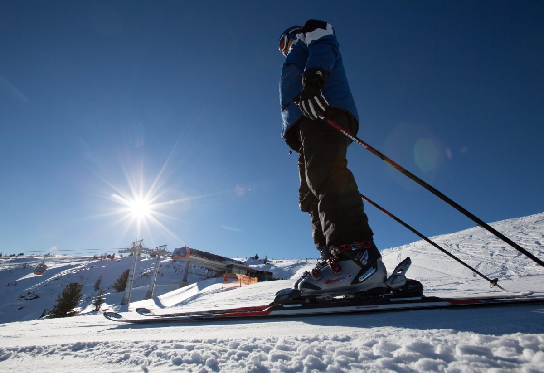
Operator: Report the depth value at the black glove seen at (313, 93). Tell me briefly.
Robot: The black glove seen at (313, 93) has a depth from the camera of 135.7 cm.
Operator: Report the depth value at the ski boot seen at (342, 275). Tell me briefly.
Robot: The ski boot seen at (342, 275) has a depth from the camera of 116.7 cm.
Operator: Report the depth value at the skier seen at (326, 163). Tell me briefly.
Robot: The skier seen at (326, 163) has a depth from the camera of 132.3 cm.
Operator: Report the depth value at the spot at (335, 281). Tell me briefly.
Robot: The spot at (335, 281) has a depth from the camera of 117.2 cm.
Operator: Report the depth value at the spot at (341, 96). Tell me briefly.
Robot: The spot at (341, 96) has a depth from the camera of 154.8 cm.
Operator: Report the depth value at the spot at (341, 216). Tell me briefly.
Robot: The spot at (341, 216) has a depth from the camera of 122.9 cm.
